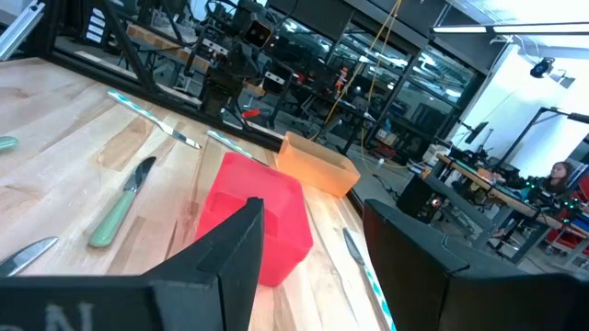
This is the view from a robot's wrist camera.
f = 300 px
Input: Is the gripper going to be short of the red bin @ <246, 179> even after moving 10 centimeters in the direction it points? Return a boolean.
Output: True
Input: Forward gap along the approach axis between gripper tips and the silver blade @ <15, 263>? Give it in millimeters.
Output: 91 millimeters in the pointing direction.
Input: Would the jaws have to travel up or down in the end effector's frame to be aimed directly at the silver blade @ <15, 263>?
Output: You'd move down.
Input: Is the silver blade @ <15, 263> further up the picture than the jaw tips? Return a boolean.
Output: False.
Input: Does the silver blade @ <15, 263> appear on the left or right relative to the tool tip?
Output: Left!
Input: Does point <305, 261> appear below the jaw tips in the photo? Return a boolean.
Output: True.
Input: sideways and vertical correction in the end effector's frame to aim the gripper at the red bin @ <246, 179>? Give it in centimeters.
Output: The gripper should go 8.4 centimeters to the left and 13.4 centimeters down.
